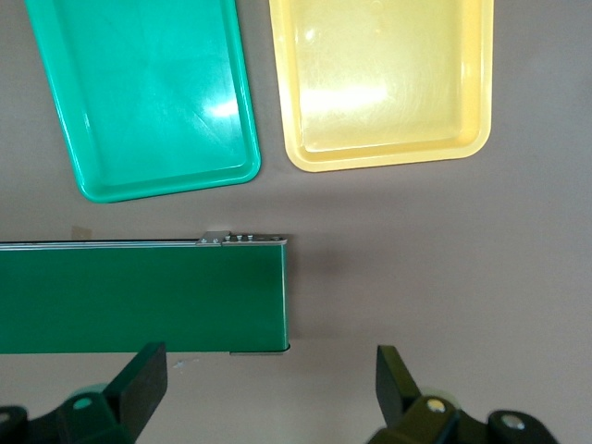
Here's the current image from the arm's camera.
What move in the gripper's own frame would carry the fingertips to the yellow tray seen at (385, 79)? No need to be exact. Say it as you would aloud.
Five inches to the right; eight inches up; thirteen inches forward
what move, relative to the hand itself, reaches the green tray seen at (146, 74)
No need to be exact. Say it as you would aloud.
Seven inches to the left; nine inches up; thirteen inches forward
